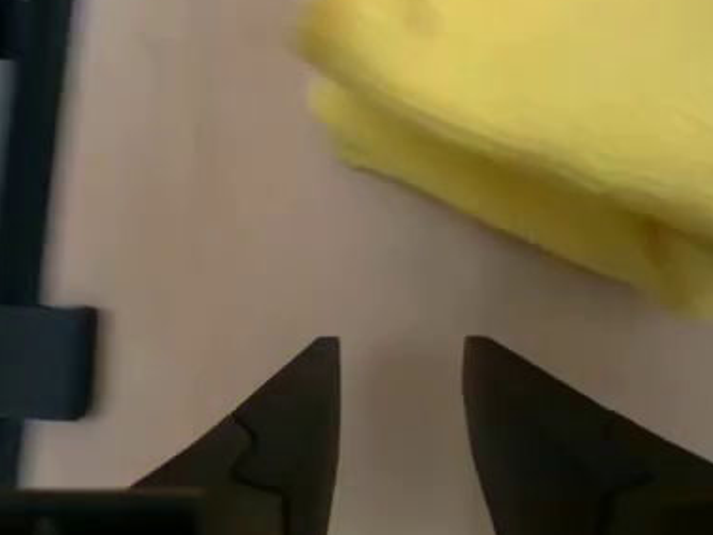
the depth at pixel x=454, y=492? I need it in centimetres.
11.1

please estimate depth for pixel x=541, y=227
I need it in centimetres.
10.9

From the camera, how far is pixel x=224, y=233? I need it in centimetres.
13.0

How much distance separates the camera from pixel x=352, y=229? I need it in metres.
0.122

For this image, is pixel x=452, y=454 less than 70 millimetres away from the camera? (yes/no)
no

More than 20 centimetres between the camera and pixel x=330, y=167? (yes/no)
no

